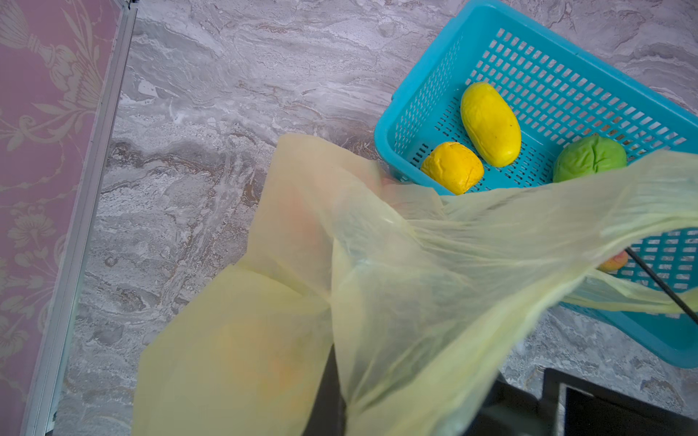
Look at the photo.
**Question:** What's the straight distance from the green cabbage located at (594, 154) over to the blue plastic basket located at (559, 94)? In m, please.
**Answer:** 0.09 m.

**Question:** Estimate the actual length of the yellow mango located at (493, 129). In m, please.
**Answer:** 0.12 m.

